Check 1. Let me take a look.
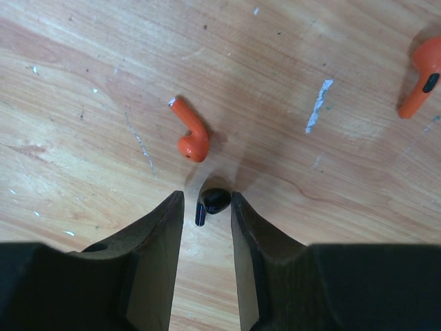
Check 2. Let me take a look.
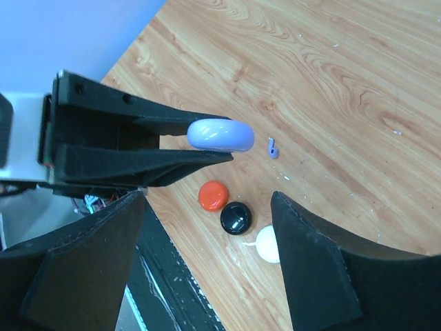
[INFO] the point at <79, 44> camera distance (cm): 63
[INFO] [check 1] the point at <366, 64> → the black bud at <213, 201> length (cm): 10
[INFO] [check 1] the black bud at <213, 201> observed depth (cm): 15
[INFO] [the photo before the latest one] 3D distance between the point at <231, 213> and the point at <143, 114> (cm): 7
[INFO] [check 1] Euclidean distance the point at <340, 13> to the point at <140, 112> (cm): 10
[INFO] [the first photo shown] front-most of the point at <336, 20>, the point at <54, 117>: point at <336, 20>
